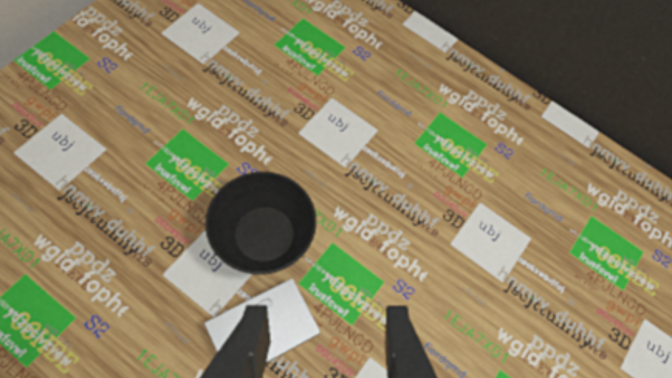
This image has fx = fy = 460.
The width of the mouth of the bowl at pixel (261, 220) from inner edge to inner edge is 11 centimeters.
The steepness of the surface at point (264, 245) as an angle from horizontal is 0°.
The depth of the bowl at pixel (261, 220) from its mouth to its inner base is 4 centimeters.
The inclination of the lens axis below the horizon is 65°.
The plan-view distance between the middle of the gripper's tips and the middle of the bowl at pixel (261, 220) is 17 centimeters.
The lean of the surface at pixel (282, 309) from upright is 90°.
